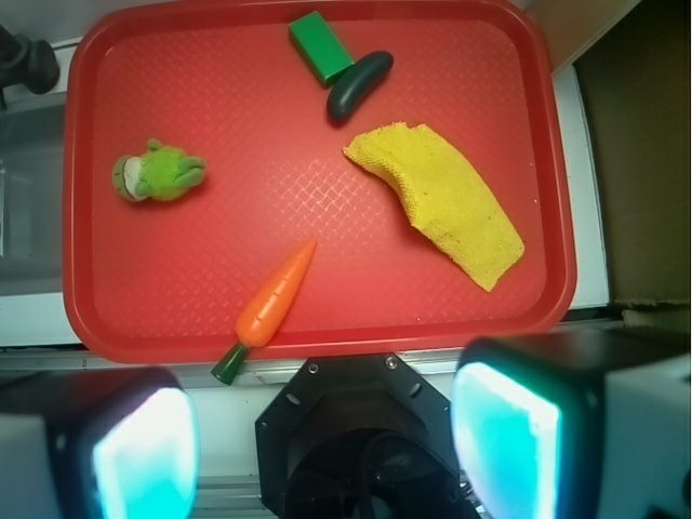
> Need depth of the carrot located at (277, 297) from the camera. (in cm)
That's 25.8 centimetres.
> The spot at (262, 92) is how far from the camera? (in cm)
Approximately 29.0 centimetres.
> need distance the spot at (209, 36) to the carrot located at (277, 297)
(in cm)
Roughly 23.1 centimetres.
> Depth of the spot at (144, 262) from the viewer? (in cm)
It's roughly 27.8 centimetres from the lens.
> Compute the depth of the spot at (209, 36) in camera coordinates. (in cm)
Roughly 29.3 centimetres.
> What is the distance between the spot at (237, 195) and the spot at (134, 360), measured point to point? (in cm)
That's roughly 14.9 centimetres.
